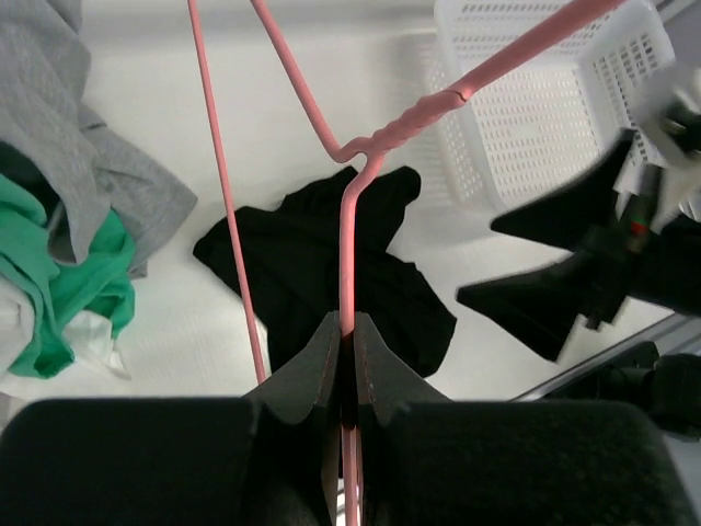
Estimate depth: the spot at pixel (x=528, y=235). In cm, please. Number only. 36.3
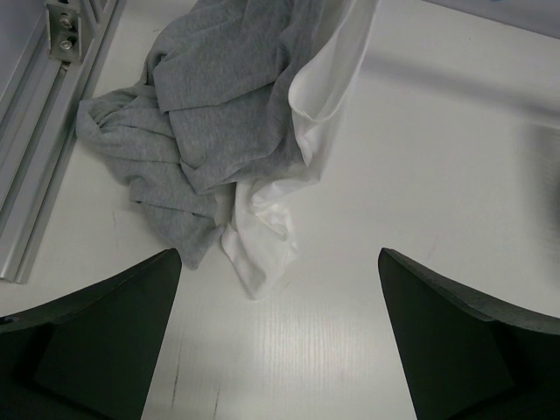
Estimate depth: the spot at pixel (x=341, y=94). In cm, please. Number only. 22.9
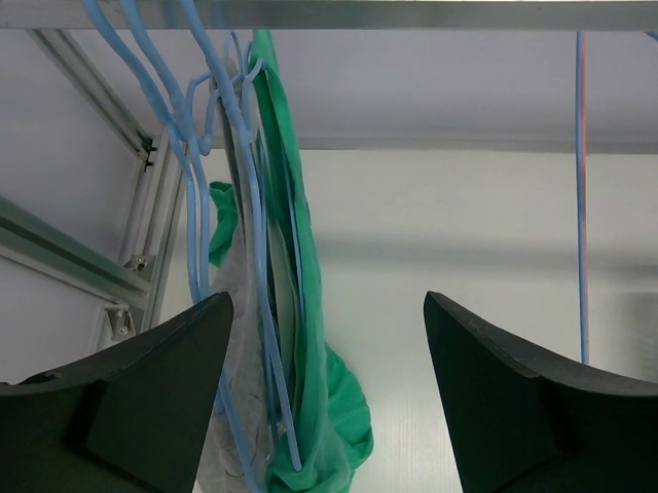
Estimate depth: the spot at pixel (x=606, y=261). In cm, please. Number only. 57.2
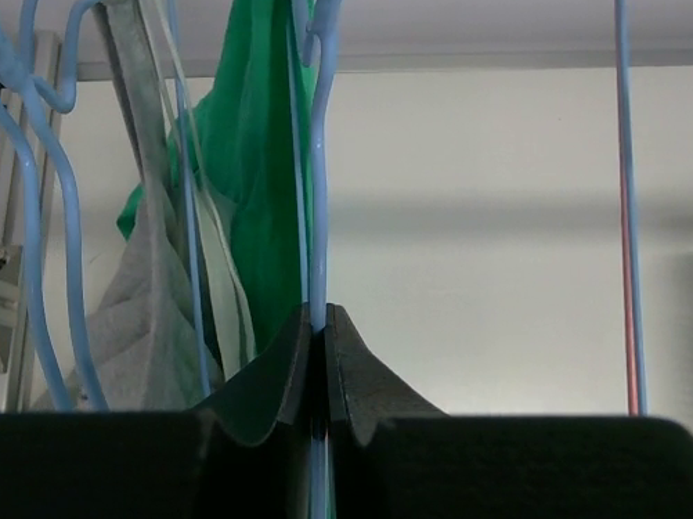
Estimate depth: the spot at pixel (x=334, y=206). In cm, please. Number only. 57.2
